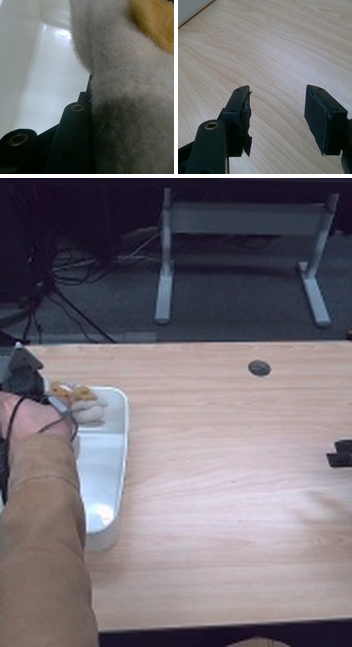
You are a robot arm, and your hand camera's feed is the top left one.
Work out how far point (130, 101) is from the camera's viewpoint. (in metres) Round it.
0.06 m.
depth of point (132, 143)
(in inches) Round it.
2 in.
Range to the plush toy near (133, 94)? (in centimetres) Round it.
7 cm.
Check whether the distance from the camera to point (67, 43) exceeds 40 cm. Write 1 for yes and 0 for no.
0
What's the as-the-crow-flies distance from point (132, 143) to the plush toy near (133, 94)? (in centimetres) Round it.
2 cm.
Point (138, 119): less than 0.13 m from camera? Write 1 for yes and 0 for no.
1
